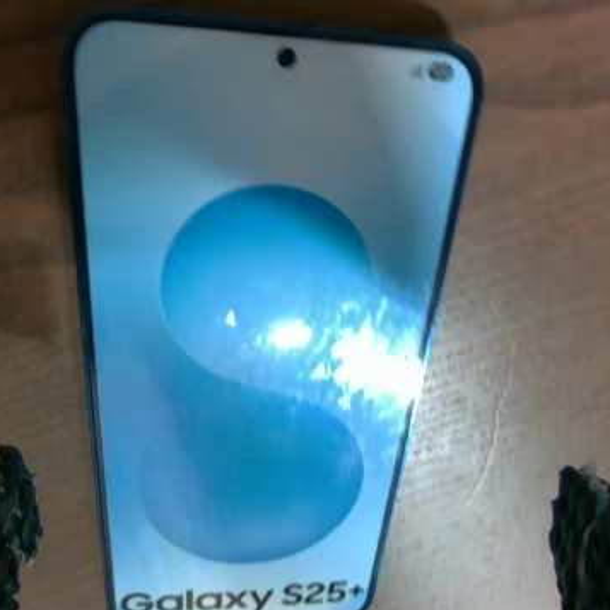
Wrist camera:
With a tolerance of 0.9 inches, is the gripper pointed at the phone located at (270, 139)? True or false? False
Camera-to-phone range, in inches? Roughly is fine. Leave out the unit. 4
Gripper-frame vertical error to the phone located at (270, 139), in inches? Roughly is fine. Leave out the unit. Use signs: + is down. -2
